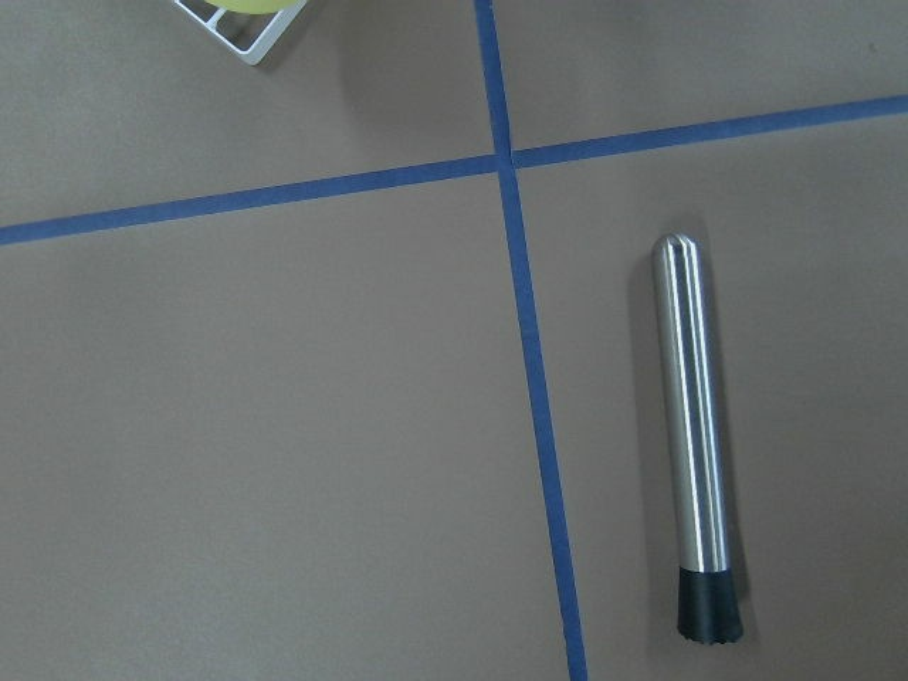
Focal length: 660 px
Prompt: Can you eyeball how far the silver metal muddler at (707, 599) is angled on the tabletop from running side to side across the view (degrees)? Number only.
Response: 86

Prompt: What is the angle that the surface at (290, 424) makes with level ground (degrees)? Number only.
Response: 0

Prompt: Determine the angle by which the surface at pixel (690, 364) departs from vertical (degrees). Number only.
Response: 88

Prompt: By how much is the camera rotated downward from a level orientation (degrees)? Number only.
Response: 89

